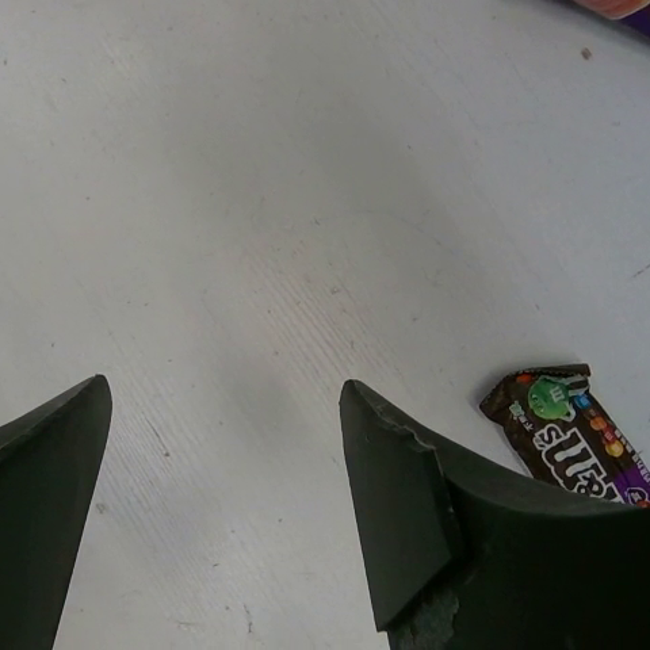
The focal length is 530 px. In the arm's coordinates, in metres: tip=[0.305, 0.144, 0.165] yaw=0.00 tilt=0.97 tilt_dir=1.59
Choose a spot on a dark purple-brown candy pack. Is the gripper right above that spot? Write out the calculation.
Dark purple-brown candy pack: pixel (558, 427)
Spot straight below the gripper: (239, 384)
Gap right in the picture ≈ 0.168 m
Gap up in the picture ≈ -0.020 m
Picture right, in the arm's axes = (cos(yaw), sin(yaw)) = (cos(0.00), sin(0.00)) = (1.000, 0.000)
Picture up, in the arm's axes = (-sin(yaw), cos(yaw)) = (0.000, 1.000)
Move = gap right · picture right + gap up · picture up = 0.168 · (1.000, 0.000) + (-0.020) · (0.000, 1.000) = (0.168, -0.020) m
New position = tip + move = (0.305, 0.144) + (0.168, -0.020) = (0.473, 0.124) m
Distance to move = √(0.168² + (-0.020)²) = 0.169 m
Lined up (within 0.02 m)? 0.169 ≥ 0.02, so no
